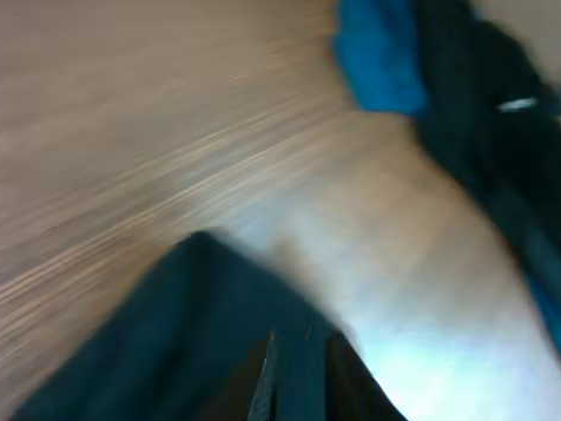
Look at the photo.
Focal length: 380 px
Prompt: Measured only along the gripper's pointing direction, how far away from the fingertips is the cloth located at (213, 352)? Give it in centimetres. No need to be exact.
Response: The cloth located at (213, 352) is 8 centimetres ahead.

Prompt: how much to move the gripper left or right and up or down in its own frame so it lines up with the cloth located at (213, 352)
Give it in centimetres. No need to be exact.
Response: It's 5 centimetres to the left and 9 centimetres down in the gripper's frame.

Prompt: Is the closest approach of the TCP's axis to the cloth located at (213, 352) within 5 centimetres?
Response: Nope

